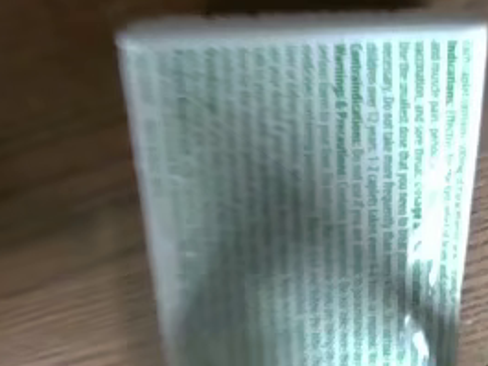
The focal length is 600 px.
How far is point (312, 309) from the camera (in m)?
0.089
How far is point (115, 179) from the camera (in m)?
0.120
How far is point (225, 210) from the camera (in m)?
0.085
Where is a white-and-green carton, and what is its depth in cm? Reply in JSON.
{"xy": [306, 113], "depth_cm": 8.0}
